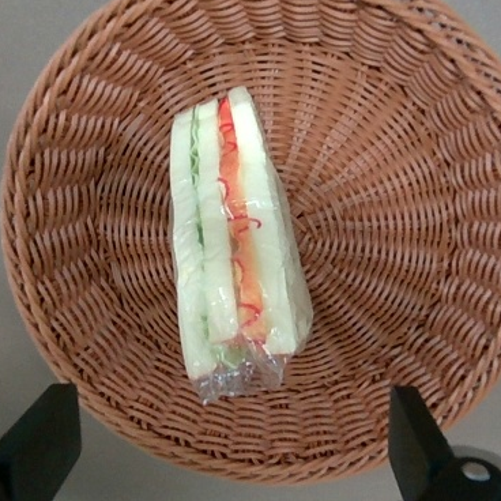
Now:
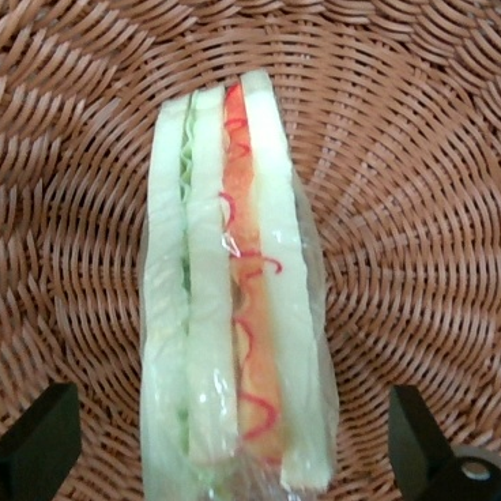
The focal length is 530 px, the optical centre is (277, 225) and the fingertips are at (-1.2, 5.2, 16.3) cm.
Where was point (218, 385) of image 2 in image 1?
[222, 295]
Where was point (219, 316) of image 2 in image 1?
[222, 256]
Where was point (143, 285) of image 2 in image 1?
[173, 243]
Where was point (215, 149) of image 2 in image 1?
[213, 147]
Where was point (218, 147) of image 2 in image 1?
[215, 145]
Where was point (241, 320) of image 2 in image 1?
[237, 259]
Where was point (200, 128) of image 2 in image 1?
[202, 133]
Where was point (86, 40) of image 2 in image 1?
[117, 77]
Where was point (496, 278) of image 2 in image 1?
[433, 221]
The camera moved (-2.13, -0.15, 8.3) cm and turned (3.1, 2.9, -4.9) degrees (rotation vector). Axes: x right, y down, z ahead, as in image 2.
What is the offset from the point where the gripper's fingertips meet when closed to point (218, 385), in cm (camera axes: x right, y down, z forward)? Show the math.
Same point in image 1: (222, 295)
Lens distortion: small
Without the rotation = (222, 295) rotated by (-3.1, -2.9, 4.9) degrees = (187, 319)
Shift in y = 319 − 385 = -66 px
Pixels from centre = 319 − 225 = 94 px
Depth = (focal length × move down − pixels from centre × move ahead) / shift = (530 × (-0.15) − 94 × 8.3) / (-66) = (-79.5 − 780.2) / (-66) = -859.7 / (-66) = 13.0 cm
Right of the camera = (x − centre x) × depth / focal length = (218 − 277) × 13.0 / 530 = -1.4 cm
Down from the camera = (y − centre y) × depth / focal length = (385 − 225) × 13.0 / 530 = 3.9 cm
Offset = (right, down, depth) − fingertips = (-1.4, 3.9, 13.0) − (-1.2, 5.2, 16.3) = (-0.2, -1.3, -3.3) cm
Is that point where the fingertips would close? no
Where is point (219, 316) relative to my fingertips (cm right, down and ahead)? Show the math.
Same point in image 1: (222, 256)
Lens distortion: small
Without the rotation = (222, 256) rotated by (-3.1, -2.9, 4.9) degrees = (191, 279)
Shift in y = 279 − 316 = -37 px
Pixels from centre = 279 − 225 = 54 px
Depth = (focal length × move down − pixels from centre × move ahead) / shift = (530 × (-0.15) − 54 × 8.3) / (-37) = (-79.5 − 448.2) / (-37) = -527.7 / (-37) = 14.3 cm
Right of the camera = (x − centre x) × depth / focal length = (219 − 277) × 14.3 / 530 = -1.6 cm
Down from the camera = (y − centre y) × depth / focal length = (316 − 225) × 14.3 / 530 = 2.5 cm
Offset = (right, down, depth) − fingertips = (-1.6, 2.5, 14.3) − (-1.2, 5.2, 16.3) = (-0.4, -2.7, -2.0) cm
Is that point where the fingertips would close? no
